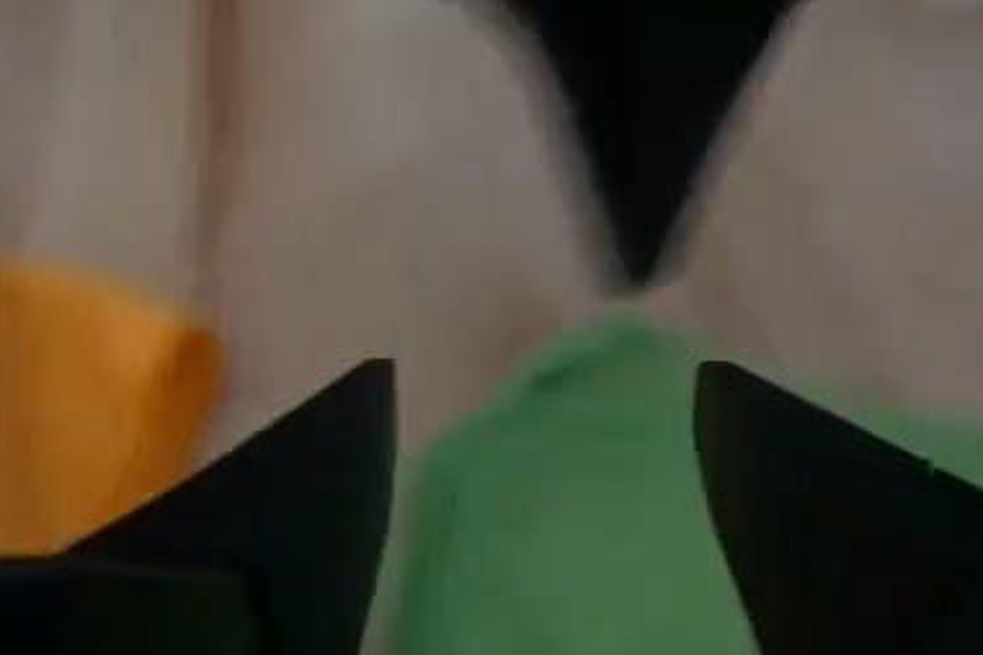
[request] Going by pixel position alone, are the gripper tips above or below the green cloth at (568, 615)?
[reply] above
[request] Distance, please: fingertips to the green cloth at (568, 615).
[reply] 8.6 cm
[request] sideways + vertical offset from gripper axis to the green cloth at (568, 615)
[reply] right by 0.7 cm / down by 7.4 cm
